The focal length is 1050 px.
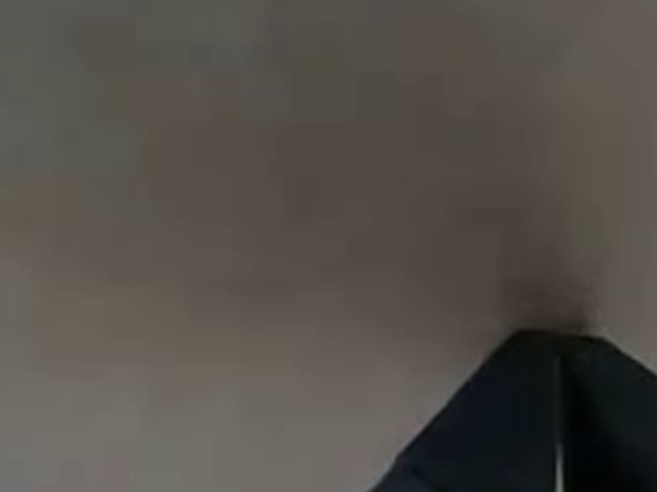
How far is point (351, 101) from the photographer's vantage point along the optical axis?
0.276 ft

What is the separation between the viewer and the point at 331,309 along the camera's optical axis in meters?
0.10

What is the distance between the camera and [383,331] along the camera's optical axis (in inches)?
4.10

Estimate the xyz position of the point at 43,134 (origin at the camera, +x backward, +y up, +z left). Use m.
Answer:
(-0.086, 0.009, 0.022)

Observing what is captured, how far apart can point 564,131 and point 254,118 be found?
0.03 meters

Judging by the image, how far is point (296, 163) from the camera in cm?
8.9

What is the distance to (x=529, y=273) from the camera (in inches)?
3.90

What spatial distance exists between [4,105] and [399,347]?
0.146ft

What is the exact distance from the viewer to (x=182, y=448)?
117mm

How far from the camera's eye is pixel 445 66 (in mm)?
82

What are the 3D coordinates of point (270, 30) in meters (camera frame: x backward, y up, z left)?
(-0.079, 0.016, 0.004)

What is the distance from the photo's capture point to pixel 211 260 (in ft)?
0.32

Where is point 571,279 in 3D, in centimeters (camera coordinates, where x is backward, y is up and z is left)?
(-10.0, -0.3, -2.4)

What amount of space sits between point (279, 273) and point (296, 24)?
1.07 inches

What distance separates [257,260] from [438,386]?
1.05 inches

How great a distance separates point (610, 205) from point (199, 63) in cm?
3.9

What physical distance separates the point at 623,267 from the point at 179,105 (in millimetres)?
45

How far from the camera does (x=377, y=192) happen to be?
9.1 centimetres

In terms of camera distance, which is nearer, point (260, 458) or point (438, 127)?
point (438, 127)
